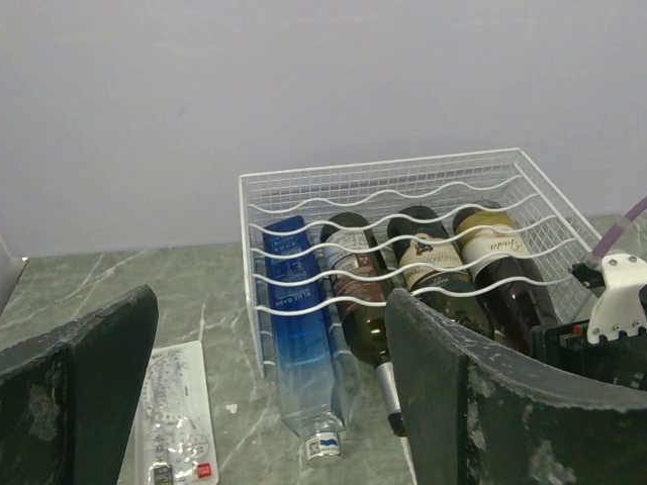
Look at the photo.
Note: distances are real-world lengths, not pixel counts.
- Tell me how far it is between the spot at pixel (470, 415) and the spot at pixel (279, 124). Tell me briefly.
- Looks like 515 millimetres.
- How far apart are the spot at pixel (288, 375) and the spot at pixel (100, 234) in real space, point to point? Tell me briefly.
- About 391 millimetres apart.
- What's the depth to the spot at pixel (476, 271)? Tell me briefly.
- 554 millimetres or so.
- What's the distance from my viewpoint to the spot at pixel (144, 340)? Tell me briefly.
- Roughly 129 millimetres.
